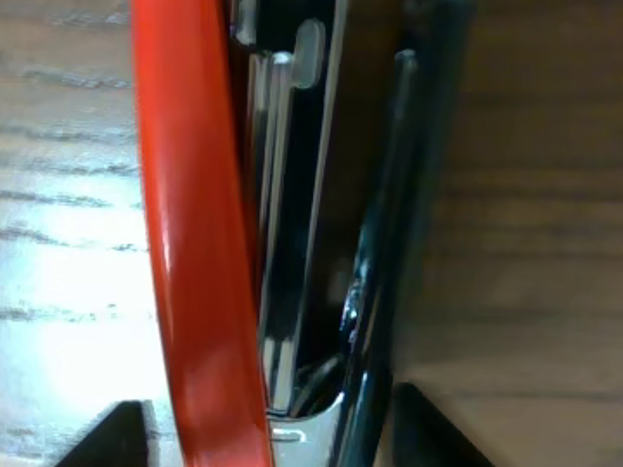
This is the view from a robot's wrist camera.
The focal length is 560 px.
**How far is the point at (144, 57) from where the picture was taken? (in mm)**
66 millimetres.

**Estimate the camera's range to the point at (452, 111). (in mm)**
86 millimetres.

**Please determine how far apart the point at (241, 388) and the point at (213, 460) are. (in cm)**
1.4 centimetres.

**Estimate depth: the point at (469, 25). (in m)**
0.081 metres.

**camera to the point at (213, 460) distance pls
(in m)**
0.082 metres.

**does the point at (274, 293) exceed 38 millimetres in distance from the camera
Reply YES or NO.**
YES.

